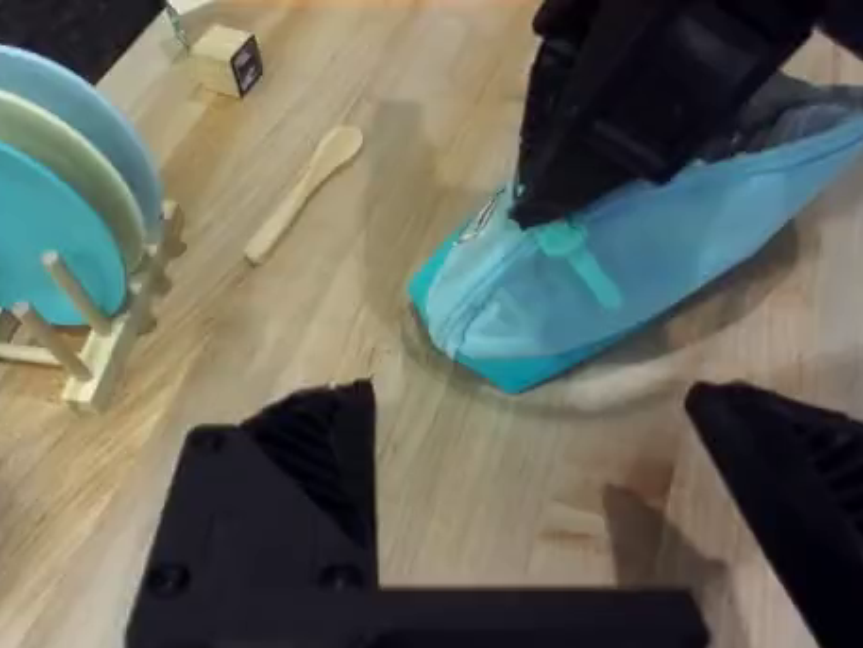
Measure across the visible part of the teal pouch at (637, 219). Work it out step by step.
Physical size ≈ 22.8 cm
Edges: (431, 341), (862, 87)
Size in the image = √((862 - 431)² + (341 - 87)²) = 500 px
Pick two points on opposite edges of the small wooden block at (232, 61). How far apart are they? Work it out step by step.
Physical size ≈ 4.2 cm
Edges: (195, 61), (261, 61)
Size in the image = 261 - 195 = 66 px
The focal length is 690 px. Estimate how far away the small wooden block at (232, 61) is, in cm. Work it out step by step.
Distance from the camera = focal length · physical size / size in the image = 690 · 4.2 / 66 = 43.9 cm
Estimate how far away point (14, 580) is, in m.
0.294
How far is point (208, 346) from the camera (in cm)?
34.9
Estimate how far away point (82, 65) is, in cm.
191.8
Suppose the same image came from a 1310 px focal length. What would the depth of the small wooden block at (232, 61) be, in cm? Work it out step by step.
Distance from the camera = focal length · physical size / size in the image = 1310 · 4.2 / 66 = 83.4 cm
